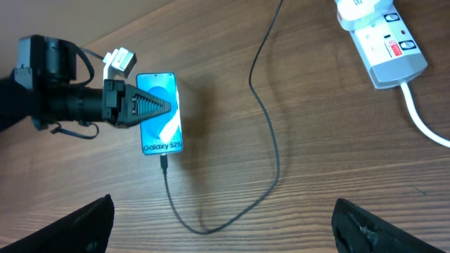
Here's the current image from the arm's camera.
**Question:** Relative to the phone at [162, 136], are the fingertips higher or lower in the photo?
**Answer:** In the photo, the fingertips appear lower than the phone at [162, 136].

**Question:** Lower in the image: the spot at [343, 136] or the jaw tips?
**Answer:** The jaw tips are lower in the image.

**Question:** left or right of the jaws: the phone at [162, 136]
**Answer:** Horizontally, the phone at [162, 136] is offset from the gripper to the left.

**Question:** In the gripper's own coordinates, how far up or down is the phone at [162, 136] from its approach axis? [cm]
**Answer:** In the gripper's frame, the vertical correction needed to align with the phone at [162, 136] is 10.4 centimeters down.

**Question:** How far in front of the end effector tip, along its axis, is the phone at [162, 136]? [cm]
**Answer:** The along-axis distance from the fingertips to the phone at [162, 136] works out to 26.8 centimeters.

